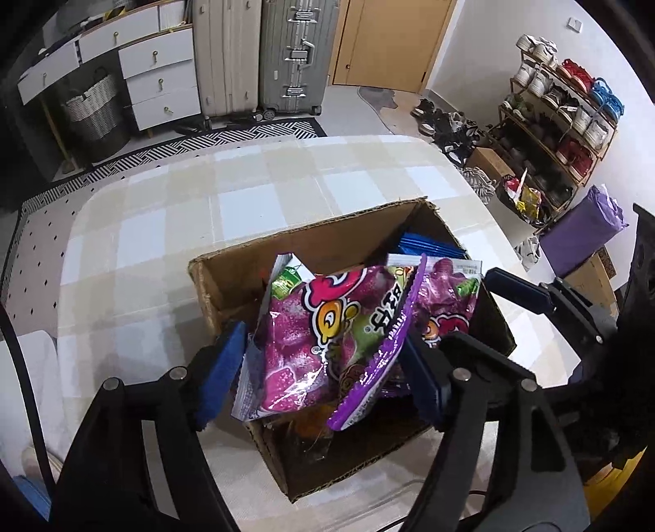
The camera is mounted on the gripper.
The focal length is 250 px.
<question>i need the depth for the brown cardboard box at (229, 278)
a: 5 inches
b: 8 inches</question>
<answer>b: 8 inches</answer>
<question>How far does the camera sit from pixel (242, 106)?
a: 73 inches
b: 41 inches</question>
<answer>b: 41 inches</answer>
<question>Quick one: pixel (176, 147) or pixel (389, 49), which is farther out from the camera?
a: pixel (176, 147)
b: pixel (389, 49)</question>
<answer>b: pixel (389, 49)</answer>
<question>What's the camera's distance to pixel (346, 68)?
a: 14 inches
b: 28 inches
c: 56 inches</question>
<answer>c: 56 inches</answer>
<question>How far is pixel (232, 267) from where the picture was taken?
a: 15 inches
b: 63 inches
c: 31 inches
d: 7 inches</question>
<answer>d: 7 inches</answer>
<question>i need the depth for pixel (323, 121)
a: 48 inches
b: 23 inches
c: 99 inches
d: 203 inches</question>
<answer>a: 48 inches</answer>
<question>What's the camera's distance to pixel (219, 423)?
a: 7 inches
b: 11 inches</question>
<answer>a: 7 inches</answer>
